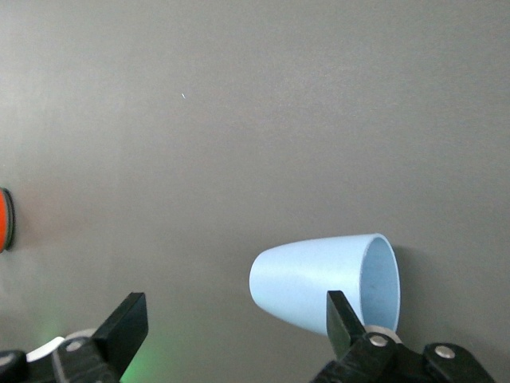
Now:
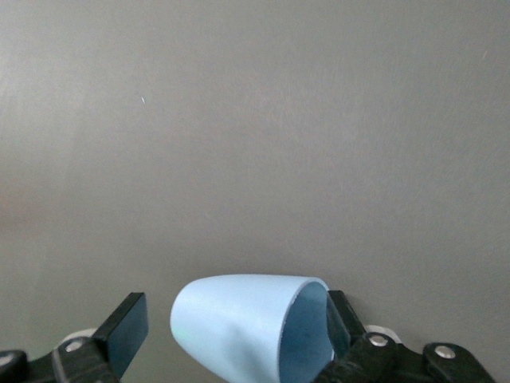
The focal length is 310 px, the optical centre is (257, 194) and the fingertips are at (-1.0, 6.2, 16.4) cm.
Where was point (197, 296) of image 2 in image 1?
[272, 263]
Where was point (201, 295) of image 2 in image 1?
[275, 262]
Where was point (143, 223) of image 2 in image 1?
[201, 209]
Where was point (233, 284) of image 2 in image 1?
[303, 249]
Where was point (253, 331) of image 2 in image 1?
[334, 283]
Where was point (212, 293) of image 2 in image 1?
[286, 258]
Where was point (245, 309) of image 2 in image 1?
[322, 268]
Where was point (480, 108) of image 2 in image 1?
out of view
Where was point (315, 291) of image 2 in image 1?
[379, 247]
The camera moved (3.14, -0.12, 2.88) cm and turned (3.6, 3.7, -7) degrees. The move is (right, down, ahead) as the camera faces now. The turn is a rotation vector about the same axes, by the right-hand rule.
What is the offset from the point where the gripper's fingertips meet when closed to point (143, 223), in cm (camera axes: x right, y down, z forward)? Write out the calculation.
In image 1: (201, 209)
Lens distortion: small
Corrected for the turn = (201, 209) rotated by (-3.6, -3.7, 7) degrees = (177, 221)
Shift in x = 177 - 143 = 34 px
Pixels from centre = 177 - 257 = -80 px
Depth = (focal length × move right - pixels from centre × move ahead) / shift = (310 × 3.14 - (-80) × 2.88) / 34 = (973.4 - (-230.4)) / 34 = 1203.8 / 34 = 35.4 cm
Right of the camera = (x - centre x) × depth / focal length = (143 - 257) × 35.4 / 310 = -13.0 cm
Down from the camera = (y - centre y) × depth / focal length = (223 - 194) × 35.4 / 310 = 3.3 cm
Offset = (right, down, depth) - fingertips = (-13.0, 3.3, 35.4) - (-1.0, 6.2, 16.4) = (-12.0, -2.9, 19.0) cm
Is that point where the fingertips would close? no
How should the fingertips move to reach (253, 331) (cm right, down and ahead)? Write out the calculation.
In image 1: (334, 283)
Lens distortion: small
Corrected for the turn = (334, 283) rotated by (-3.6, -3.7, 7) degrees = (302, 311)
Shift in x = 302 - 253 = 49 px
Pixels from centre = 302 - 257 = 45 px
Depth = (focal length × move right - pixels from centre × move ahead) / shift = (310 × 3.14 - 45 × 2.88) / 49 = (973.4 - 129.6) / 49 = 843.8 / 49 = 17.2 cm
Right of the camera = (x - centre x) × depth / focal length = (253 - 257) × 17.2 / 310 = -0.2 cm
Down from the camera = (y - centre y) × depth / focal length = (331 - 194) × 17.2 / 310 = 7.6 cm
Offset = (right, down, depth) - fingertips = (-0.2, 7.6, 17.2) - (-1.0, 6.2, 16.4) = (0.8, 1.4, 0.8) cm
Is that point where the fingertips would close? maybe
